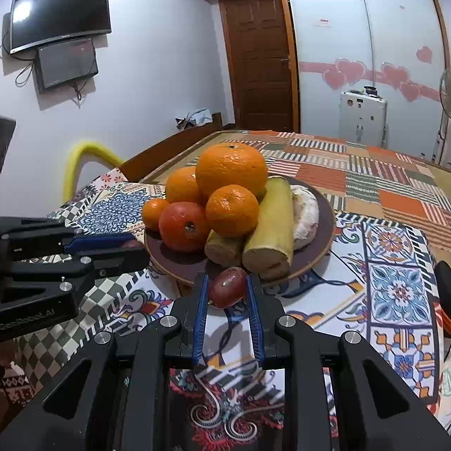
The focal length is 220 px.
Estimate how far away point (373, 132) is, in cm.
119.5
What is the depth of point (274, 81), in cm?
207.5
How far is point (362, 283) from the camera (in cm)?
15.7
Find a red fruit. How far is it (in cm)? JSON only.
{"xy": [182, 224], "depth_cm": 17.5}
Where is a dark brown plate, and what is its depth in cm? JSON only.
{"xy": [182, 266], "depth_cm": 18.0}
